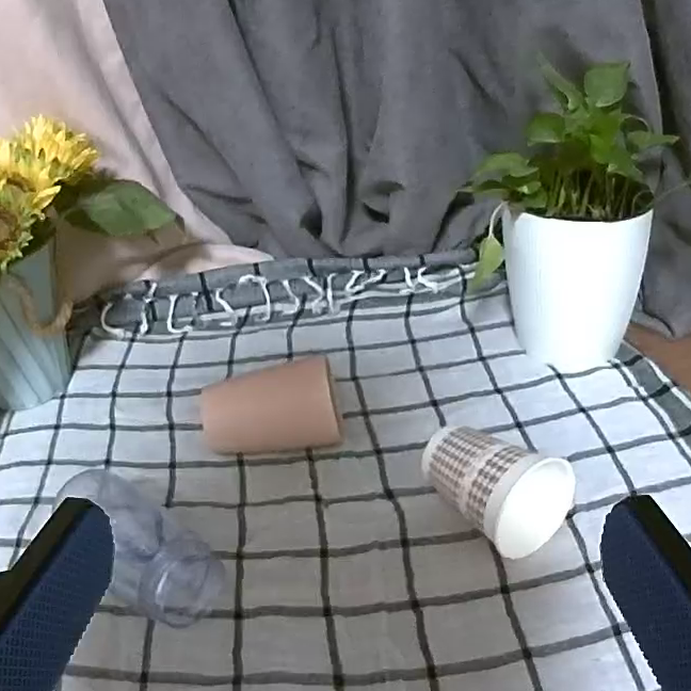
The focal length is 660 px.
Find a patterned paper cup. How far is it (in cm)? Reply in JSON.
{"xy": [515, 492], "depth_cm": 39.2}
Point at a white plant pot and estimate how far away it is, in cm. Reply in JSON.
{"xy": [574, 275], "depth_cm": 54.7}
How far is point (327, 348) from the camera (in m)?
0.676
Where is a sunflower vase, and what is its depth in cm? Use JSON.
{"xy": [23, 366], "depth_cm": 59.7}
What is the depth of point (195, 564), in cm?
37.9
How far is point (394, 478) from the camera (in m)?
0.500
